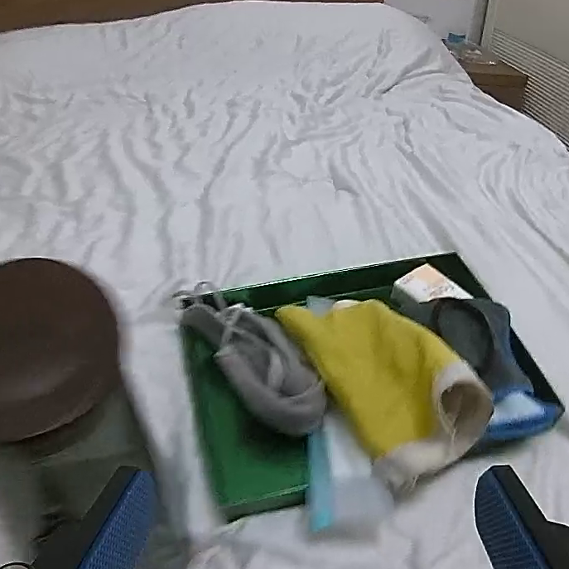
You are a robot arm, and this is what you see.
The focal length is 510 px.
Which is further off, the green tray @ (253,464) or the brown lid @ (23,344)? Of the pair the green tray @ (253,464) and the brown lid @ (23,344), the one farther out is the green tray.
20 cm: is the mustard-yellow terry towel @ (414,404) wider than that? no
